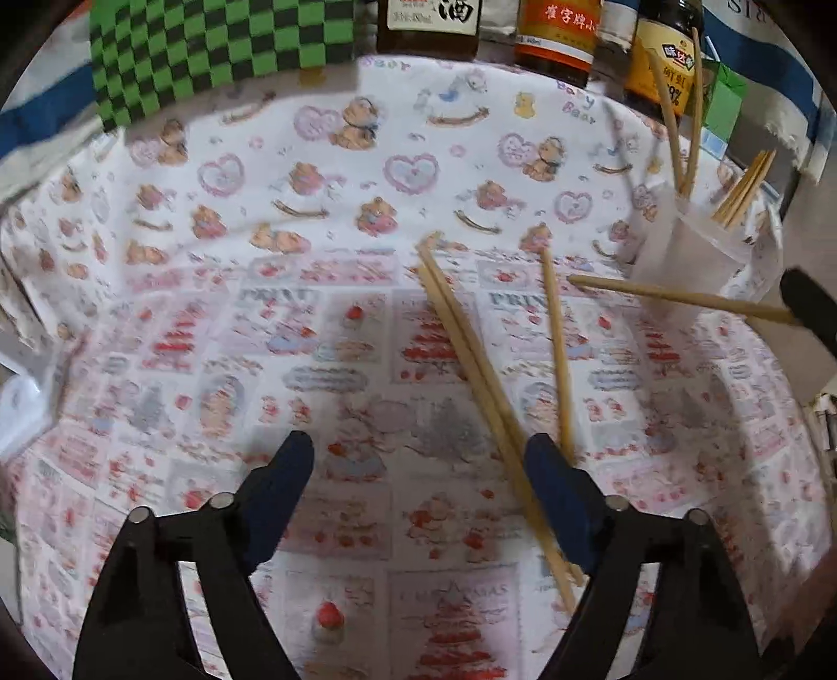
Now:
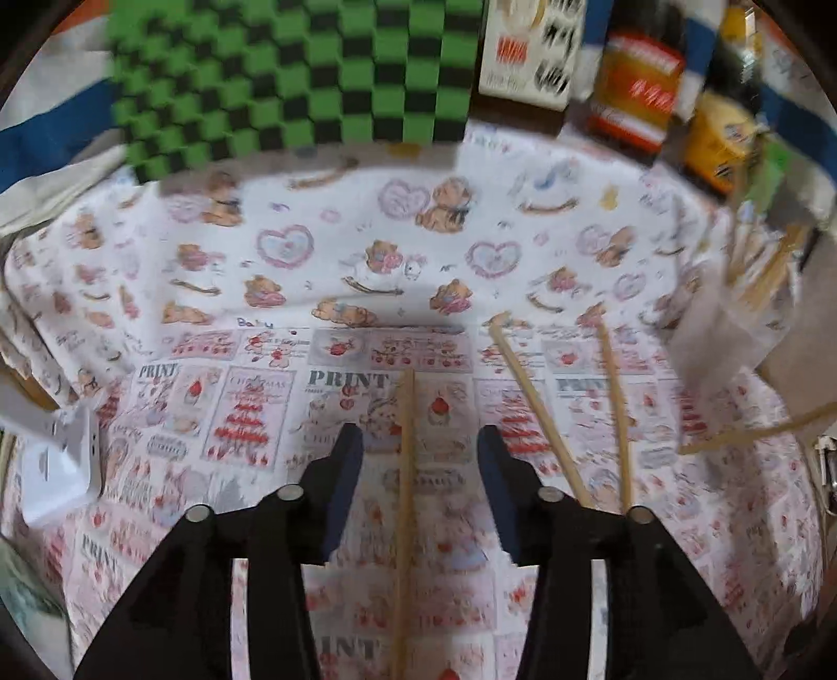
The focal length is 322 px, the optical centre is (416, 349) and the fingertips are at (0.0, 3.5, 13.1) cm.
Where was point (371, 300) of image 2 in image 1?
[301, 224]
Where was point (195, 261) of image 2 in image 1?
[152, 200]
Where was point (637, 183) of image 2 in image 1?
[556, 90]
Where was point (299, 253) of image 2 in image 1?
[233, 181]
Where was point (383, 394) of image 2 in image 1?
[302, 305]
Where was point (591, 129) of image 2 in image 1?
[516, 57]
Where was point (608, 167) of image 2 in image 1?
[519, 77]
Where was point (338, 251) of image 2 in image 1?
[266, 176]
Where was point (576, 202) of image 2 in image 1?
[488, 111]
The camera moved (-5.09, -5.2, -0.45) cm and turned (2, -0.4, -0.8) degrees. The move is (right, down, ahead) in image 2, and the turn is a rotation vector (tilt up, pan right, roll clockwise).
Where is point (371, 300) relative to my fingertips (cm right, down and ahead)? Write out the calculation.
In image 1: (301, 224)
Lens distortion: too large to triangulate
Estimated depth ~ 22.0 cm
Right of the camera = (x - centre x) * depth / focal length = (371 - 416) * 22.0 / 322 = -3.1 cm
Down from the camera = (y - centre y) * depth / focal length = (300 - 349) * 22.0 / 322 = -3.3 cm
Offset = (right, down, depth) - fingertips = (-3.1, -3.3, 22.0) - (0.0, 3.5, 13.1) = (-3.1, -6.8, 8.9) cm
Between the fingers? no
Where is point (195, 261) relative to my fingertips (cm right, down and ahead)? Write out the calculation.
In image 1: (152, 200)
Lens distortion: too large to triangulate
Estimated depth ~ 17.1 cm
Right of the camera ~ -14.6 cm
Down from the camera ~ -5.8 cm
Offset = (right, down, depth) - fingertips = (-14.6, -5.8, 17.1) - (0.0, 3.5, 13.1) = (-14.6, -9.3, 4.0) cm
Between the fingers? no
